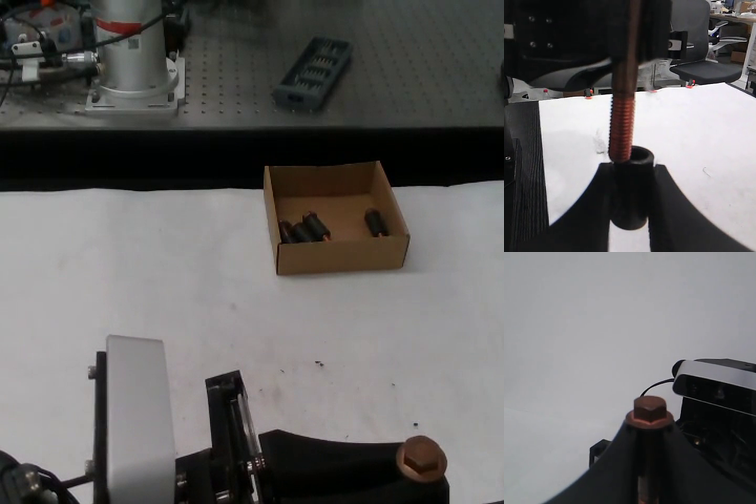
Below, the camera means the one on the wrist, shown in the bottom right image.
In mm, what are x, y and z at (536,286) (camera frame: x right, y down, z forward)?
(-246, -242, 700)

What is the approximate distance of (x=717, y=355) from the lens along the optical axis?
1.980 ft

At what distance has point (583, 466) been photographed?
0.547 metres

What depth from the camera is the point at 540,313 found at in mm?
712

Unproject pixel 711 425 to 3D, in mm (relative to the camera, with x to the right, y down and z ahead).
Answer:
(67, 39, 212)

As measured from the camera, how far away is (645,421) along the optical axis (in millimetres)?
102

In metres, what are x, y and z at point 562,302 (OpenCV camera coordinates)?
(-0.175, -0.198, 0.687)

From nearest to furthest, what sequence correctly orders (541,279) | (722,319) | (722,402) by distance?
(722,402) → (722,319) → (541,279)

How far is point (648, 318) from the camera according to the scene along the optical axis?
63.2cm

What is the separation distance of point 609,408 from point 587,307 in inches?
10.79

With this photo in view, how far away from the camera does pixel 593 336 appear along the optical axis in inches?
26.90

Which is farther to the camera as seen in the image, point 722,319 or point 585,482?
point 722,319

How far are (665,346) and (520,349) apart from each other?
0.415 metres

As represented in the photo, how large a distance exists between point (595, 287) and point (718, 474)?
64.4cm

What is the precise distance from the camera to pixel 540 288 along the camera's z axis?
2.290 ft

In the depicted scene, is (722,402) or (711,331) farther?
(711,331)

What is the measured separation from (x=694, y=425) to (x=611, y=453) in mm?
140

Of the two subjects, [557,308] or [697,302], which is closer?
[697,302]

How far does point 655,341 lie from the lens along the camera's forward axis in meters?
0.641

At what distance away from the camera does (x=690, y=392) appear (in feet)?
0.666

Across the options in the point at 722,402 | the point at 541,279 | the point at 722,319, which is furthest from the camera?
the point at 541,279

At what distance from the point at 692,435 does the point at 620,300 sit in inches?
19.94

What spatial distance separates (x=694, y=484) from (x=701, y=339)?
572 millimetres
